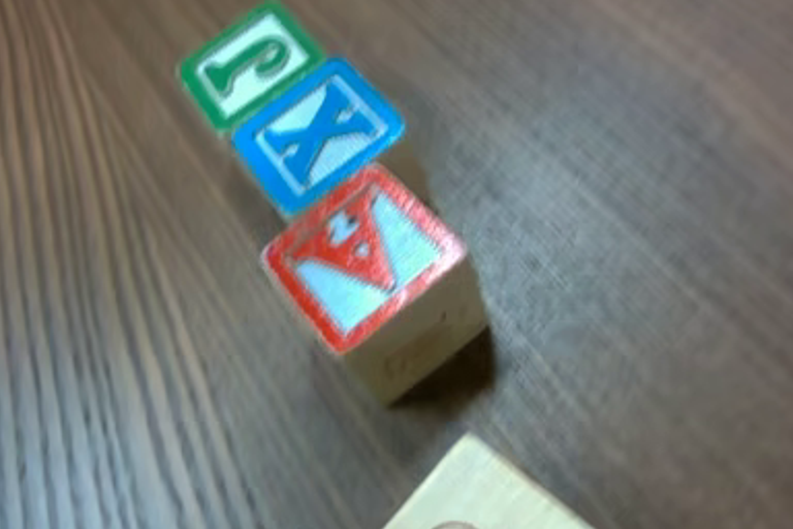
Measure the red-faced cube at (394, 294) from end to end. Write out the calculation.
True size: about 4.0 cm
Opposite edges: (320, 203), (446, 358)
Size in the image = sqrt((446 - 320)^2 + (358 - 203)^2) = 200 px
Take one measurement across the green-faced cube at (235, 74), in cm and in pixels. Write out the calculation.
True size: about 2.9 cm
Opposite edges: (196, 103), (300, 27)
Size in the image = sqrt((300 - 196)^2 + (103 - 27)^2) = 129 px
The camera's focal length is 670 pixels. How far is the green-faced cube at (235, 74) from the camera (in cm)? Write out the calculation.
Distance from the camera = focal length * true size / size in the image = 670 * 2.9 / 129 = 15.1 cm
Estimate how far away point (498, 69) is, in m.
0.165
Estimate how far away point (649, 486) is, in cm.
11.7
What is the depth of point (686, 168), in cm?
13.8
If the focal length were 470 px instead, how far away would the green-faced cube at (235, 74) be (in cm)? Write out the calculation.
Distance from the camera = focal length * true size / size in the image = 470 * 2.9 / 129 = 10.6 cm
